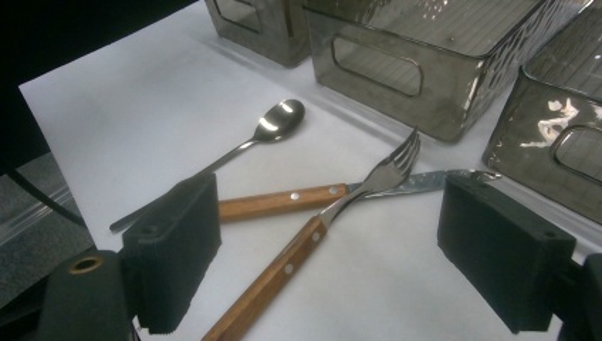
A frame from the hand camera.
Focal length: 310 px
The spoon seen at x=244, y=145 lies at a distance from the fork seen at x=313, y=230 of about 4.3 in.
The estimated depth of the knife seen at x=324, y=195 from the camera is 8.5 in.
Measured in 3D, the distance from the knife seen at x=324, y=195 to the surface at x=376, y=172 is 1.5 in.
In camera coordinates, the fork seen at x=313, y=230 has a depth of 7.7 in.
The distance of the surface at x=429, y=128 from the surface at x=419, y=93 is about 1.2 in.
Comparing the spoon seen at x=244, y=145 and the surface at x=507, y=304, the more distant object is the spoon seen at x=244, y=145.
Looking through the camera, the surface at x=215, y=87 is about 13.2 in away.
